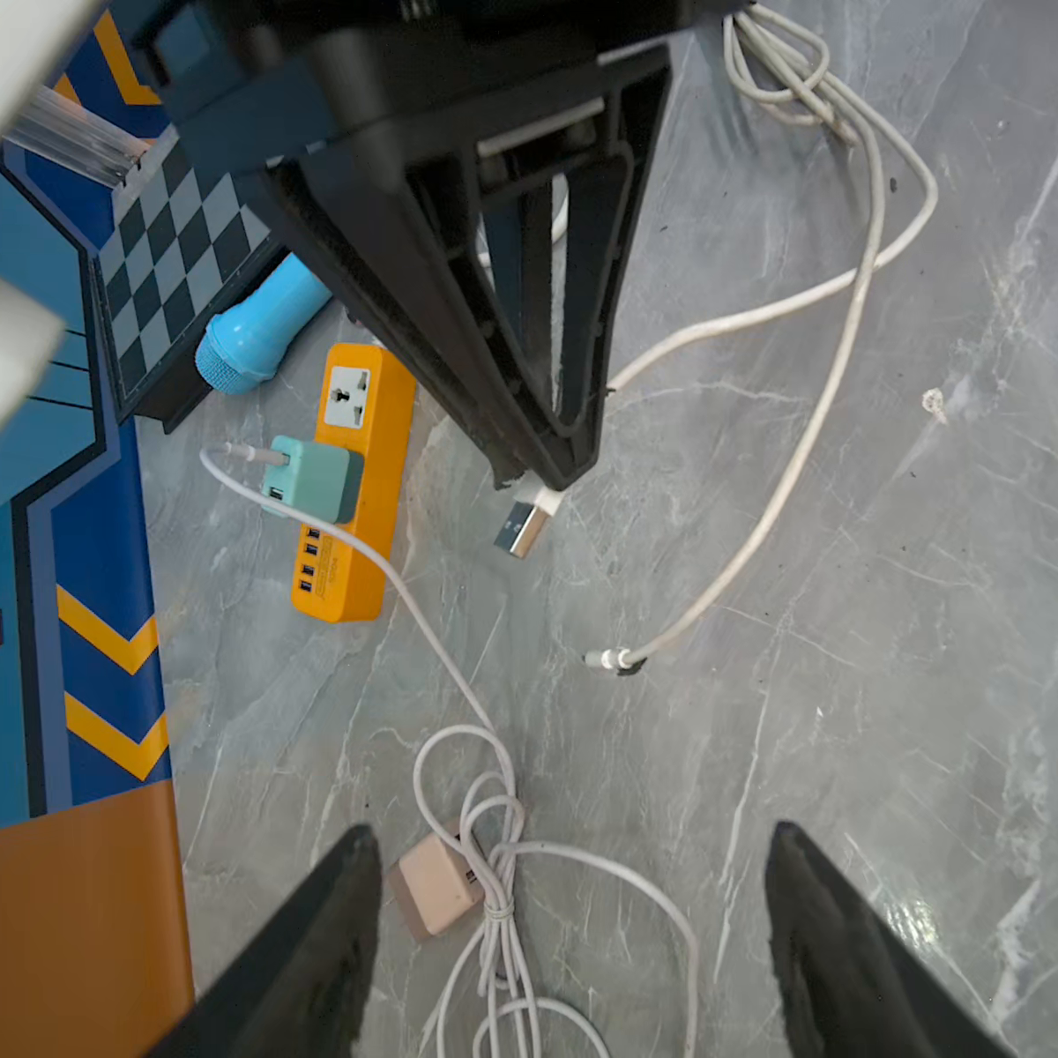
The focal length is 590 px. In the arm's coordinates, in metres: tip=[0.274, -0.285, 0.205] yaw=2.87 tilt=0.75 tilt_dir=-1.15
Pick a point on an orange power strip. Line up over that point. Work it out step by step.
Orange power strip: at (368, 383)
Going straight down, the gripper lands at: (799, 677)
Error right in the picture ≈ -0.233 m
Error up in the picture ≈ 0.149 m
Picture right, in the arm's axes = (cos(yaw), sin(yaw)) = (cos(2.87), sin(2.87)) = (-0.963, 0.268)
Picture up, in the arm's axes = (-sin(yaw), cos(yaw)) = (-0.268, -0.963)
Move = error right × picture right + error up × picture up = -0.233 × (-0.963, 0.268) + 0.149 × (-0.268, -0.963) = (0.184, -0.206) m
New position = tip + move = (0.274, -0.285) + (0.184, -0.206) = (0.458, -0.491) m
Distance to move = √(0.184² + (-0.206)²) = 0.276 m
Lined up already (within 0.02 m)? 0.276 ≥ 0.02, so no
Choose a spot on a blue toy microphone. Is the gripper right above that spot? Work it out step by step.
Blue toy microphone: at (250, 332)
Going straight down, the gripper lands at: (799, 677)
Error right in the picture ≈ -0.339 m
Error up in the picture ≈ 0.196 m
Picture right, in the arm's axes = (cos(yaw), sin(yaw)) = (cos(2.87), sin(2.87)) = (-0.963, 0.268)
Picture up, in the arm's axes = (-sin(yaw), cos(yaw)) = (-0.268, -0.963)
Move = error right × picture right + error up × picture up = -0.339 × (-0.963, 0.268) + 0.196 × (-0.268, -0.963) = (0.274, -0.280) m
New position = tip + move = (0.274, -0.285) + (0.274, -0.280) = (0.548, -0.565) m
Distance to move = √(0.274² + (-0.280)²) = 0.392 m
Lined up (within 0.02 m)? 0.392 ≥ 0.02, so no
